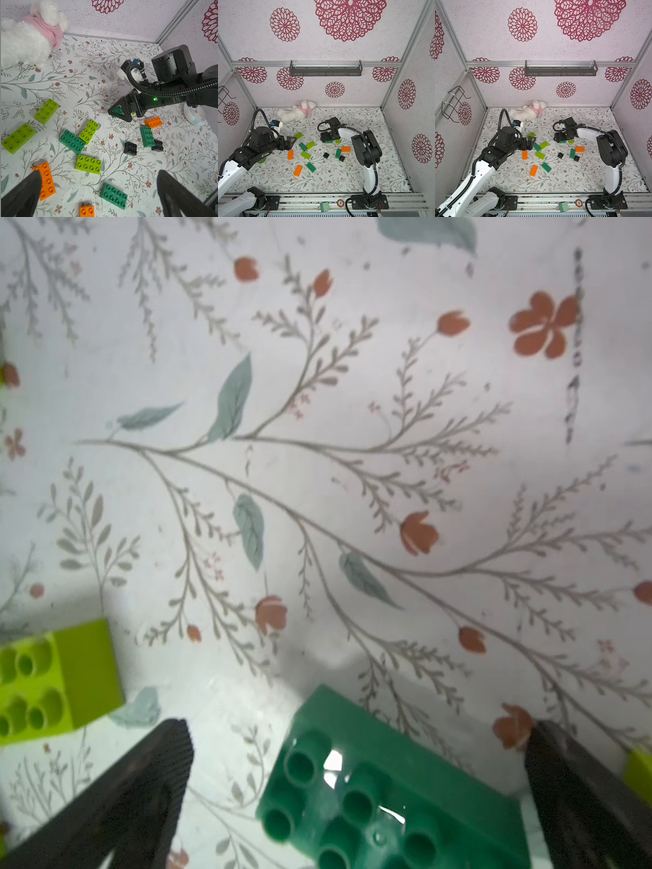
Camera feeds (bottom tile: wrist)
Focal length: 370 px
Input: What offset, measured in the gripper's frame, separates the fingertips from the dark green brick at 384,797 (mm)?
Output: right 6mm, down 5mm, back 10mm
